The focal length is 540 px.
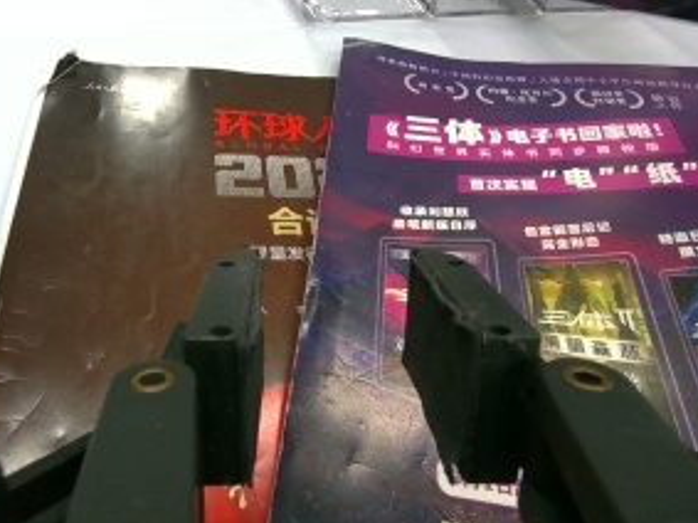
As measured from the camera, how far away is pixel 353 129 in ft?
0.756

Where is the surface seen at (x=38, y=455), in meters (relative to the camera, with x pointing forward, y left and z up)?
(0.128, 0.079, -0.049)

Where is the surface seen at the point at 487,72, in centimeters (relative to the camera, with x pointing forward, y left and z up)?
(27.1, -6.7, 9.3)

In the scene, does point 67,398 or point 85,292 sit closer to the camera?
point 67,398

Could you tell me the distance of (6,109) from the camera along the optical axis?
0.211 metres

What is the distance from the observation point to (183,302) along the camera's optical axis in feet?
0.543

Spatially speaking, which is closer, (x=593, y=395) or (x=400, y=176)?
(x=593, y=395)

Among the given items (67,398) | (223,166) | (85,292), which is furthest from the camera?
(223,166)

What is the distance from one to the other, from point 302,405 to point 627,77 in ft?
0.744

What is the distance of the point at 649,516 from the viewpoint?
0.049 metres

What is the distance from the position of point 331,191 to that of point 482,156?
0.070 meters

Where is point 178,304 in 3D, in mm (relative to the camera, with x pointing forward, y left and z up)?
(165, 54, -14)

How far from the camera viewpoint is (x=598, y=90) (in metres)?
0.263

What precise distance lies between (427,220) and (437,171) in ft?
0.091

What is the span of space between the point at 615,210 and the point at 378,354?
116 mm

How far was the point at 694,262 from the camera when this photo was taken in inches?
8.08

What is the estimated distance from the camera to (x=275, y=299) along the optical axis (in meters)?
0.174

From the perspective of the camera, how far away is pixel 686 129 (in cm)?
24.9

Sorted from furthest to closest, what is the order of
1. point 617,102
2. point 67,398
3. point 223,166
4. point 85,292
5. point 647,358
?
point 617,102 → point 223,166 → point 647,358 → point 85,292 → point 67,398

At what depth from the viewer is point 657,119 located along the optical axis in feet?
0.826

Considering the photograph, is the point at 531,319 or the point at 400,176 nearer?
the point at 531,319

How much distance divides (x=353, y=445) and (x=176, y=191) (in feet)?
0.358

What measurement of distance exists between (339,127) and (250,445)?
0.174 meters
